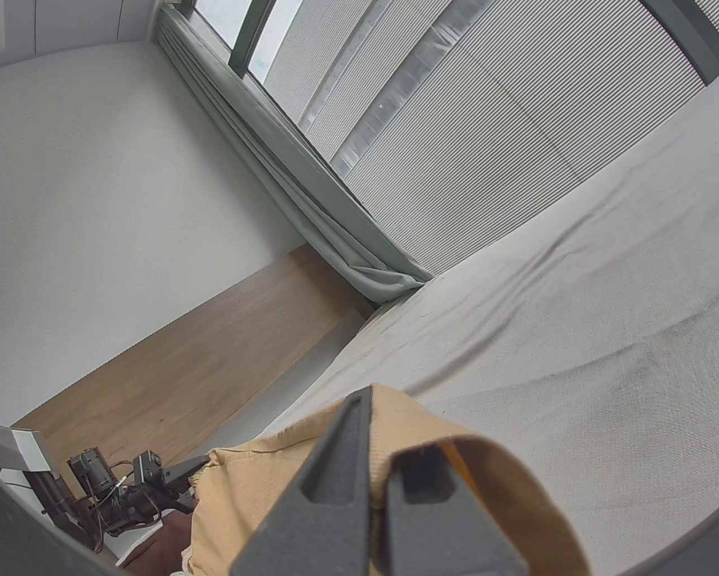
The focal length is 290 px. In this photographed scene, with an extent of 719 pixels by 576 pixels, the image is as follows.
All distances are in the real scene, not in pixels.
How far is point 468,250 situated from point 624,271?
2.814ft

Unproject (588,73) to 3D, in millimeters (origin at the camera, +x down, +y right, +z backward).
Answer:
(-609, 690, -554)

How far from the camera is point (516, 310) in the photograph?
43.0 cm

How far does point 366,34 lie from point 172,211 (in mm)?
1106

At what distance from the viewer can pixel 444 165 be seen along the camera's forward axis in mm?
996

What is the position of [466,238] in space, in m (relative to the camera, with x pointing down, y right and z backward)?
(-0.191, 0.429, -1.098)

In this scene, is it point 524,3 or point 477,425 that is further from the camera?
point 524,3

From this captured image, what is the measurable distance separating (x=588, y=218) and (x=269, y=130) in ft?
4.131

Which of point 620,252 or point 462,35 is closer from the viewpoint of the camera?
point 620,252

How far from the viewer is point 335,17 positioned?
2.906ft

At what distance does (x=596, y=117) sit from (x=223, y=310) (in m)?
1.444

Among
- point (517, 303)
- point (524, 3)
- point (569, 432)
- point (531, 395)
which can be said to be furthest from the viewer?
point (524, 3)

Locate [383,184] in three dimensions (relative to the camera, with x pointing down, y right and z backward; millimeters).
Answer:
(-443, 102, -1183)

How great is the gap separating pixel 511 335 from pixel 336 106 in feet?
3.857

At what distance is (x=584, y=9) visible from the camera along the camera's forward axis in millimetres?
447

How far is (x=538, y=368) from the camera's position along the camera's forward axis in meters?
0.290

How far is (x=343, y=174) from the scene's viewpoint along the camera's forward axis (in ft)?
4.175

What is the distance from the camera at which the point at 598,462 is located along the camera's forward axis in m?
0.155

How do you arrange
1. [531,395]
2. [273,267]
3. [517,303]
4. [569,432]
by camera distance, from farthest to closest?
[273,267], [517,303], [531,395], [569,432]

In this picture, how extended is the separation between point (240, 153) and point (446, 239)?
1.078 meters

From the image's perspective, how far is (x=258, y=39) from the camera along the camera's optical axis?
3.800ft

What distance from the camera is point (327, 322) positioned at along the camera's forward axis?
1.240 metres
